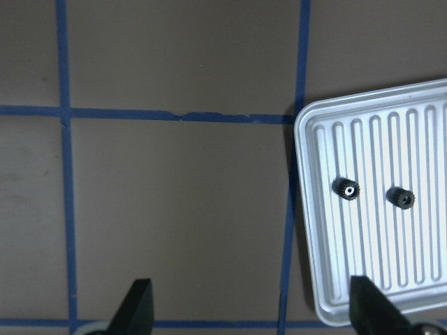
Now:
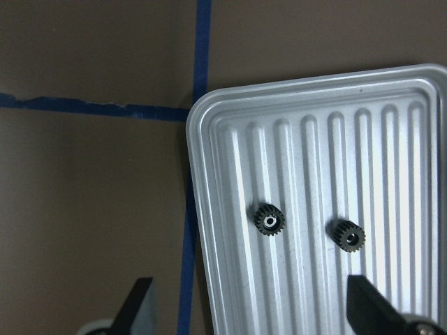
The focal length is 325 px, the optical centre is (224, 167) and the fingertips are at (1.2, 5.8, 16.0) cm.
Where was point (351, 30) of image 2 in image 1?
[403, 55]
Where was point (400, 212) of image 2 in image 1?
[438, 180]
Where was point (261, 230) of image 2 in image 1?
[344, 197]
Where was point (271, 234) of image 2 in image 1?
[351, 199]
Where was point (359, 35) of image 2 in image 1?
[408, 58]
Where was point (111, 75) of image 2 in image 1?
[239, 94]
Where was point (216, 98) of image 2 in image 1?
[313, 107]
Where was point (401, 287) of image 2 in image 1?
[439, 235]
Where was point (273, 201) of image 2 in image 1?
[350, 176]
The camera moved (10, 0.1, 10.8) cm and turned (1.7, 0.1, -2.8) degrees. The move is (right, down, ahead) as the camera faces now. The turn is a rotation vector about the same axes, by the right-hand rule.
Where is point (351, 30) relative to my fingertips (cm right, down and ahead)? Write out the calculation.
Same point in image 1: (403, 55)
Lens distortion: small
Without the rotation = (403, 55) rotated by (-1.7, -0.1, 2.8) degrees = (406, 75)
Disparity in x = 406 - 351 = 55 px
Pixels from centre = 406 - 224 = 182 px
Depth = (focal length · move right - pixels from centre · move ahead) / disparity = (325 · 10 - 182 · 10.8) / 55 = (3250 - 1965.6) / 55 = 1284.4 / 55 = 23.4 cm
Right of the camera = (x - centre x) · depth / focal length = (351 - 224) · 23.4 / 325 = 9.1 cm
Down from the camera = (y - centre y) · depth / focal length = (30 - 167) · 23.4 / 325 = -9.9 cm
Offset = (right, down, depth) - fingertips = (9.1, -9.9, 23.4) - (1.2, 5.8, 16.0) = (7.9, -15.7, 7.4) cm
Would closing now pinch that exact spot? no
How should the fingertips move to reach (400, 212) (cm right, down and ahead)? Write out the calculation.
Same point in image 1: (438, 180)
Lens distortion: small
Without the rotation = (438, 180) rotated by (-1.7, -0.1, 2.8) degrees = (437, 200)
Disparity in x = 437 - 400 = 37 px
Pixels from centre = 437 - 224 = 213 px
Depth = (focal length · move right - pixels from centre · move ahead) / disparity = (325 · 10 - 213 · 10.8) / 37 = (3250 - 2300.4) / 37 = 949.6 / 37 = 25.7 cm
Right of the camera = (x - centre x) · depth / focal length = (400 - 224) · 25.7 / 325 = 13.9 cm
Down from the camera = (y - centre y) · depth / focal length = (212 - 167) · 25.7 / 325 = 3.6 cm
Offset = (right, down, depth) - fingertips = (13.9, 3.6, 25.7) - (1.2, 5.8, 16.0) = (12.7, -2.2, 9.7) cm
Would closing now pinch that exact spot? no
